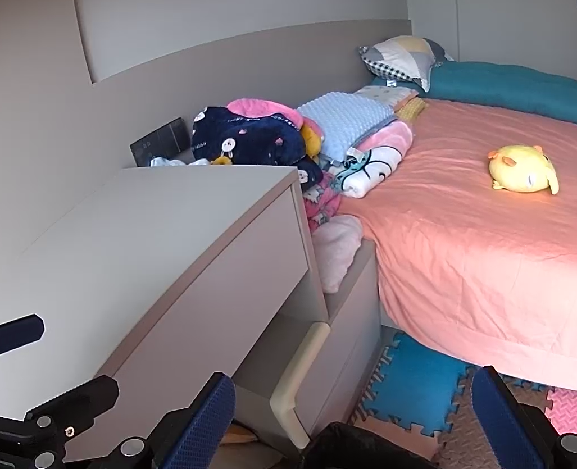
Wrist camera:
Is the spot at pixel 546,392 or is the spot at pixel 147,257 the farther one from the camera? Tell me briefly.
the spot at pixel 546,392
Is the spot at pixel 558,58 or is the spot at pixel 122,381 the farther one from the camera? Tell me briefly.
the spot at pixel 558,58
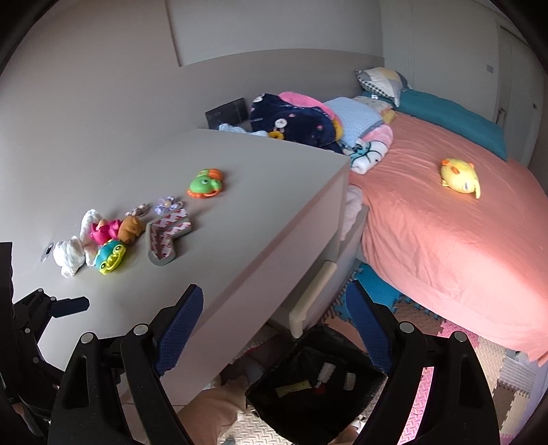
Is the spot at pixel 110,317 or is the spot at pixel 304,265 the farther one from the camera? Tell me briefly.
the spot at pixel 304,265
Is the spot at pixel 182,138 or is the spot at pixel 176,210 the farther one from the camera? Tell me briefly.
the spot at pixel 182,138
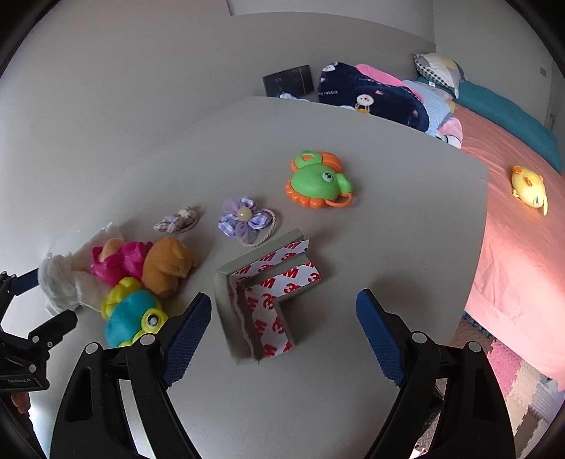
Is the spot at pixel 325,356 or is the spot at pixel 369,154 the farther one from the camera? Tell me briefly.
the spot at pixel 369,154
Is the spot at pixel 428,287 or is the spot at pixel 260,181 the farther one from the camera? Tell me briefly.
the spot at pixel 260,181
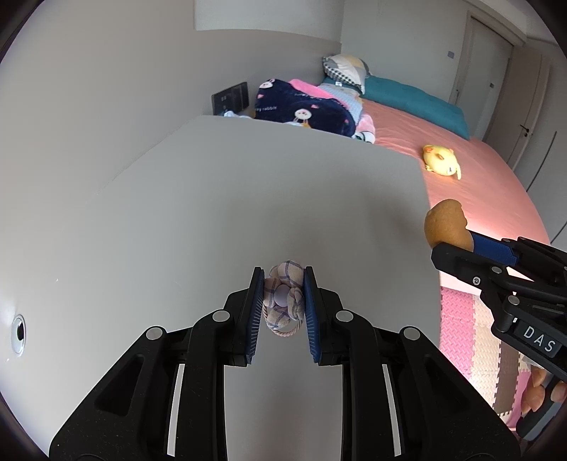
Is the spot at pixel 227,228 or is the spot at pixel 380,289 the farther one from the camera? Tell me briefly.
the spot at pixel 227,228
Is the spot at pixel 106,140 or is the spot at pixel 133,269 the farther one from the camera? Tell me briefly.
the spot at pixel 106,140
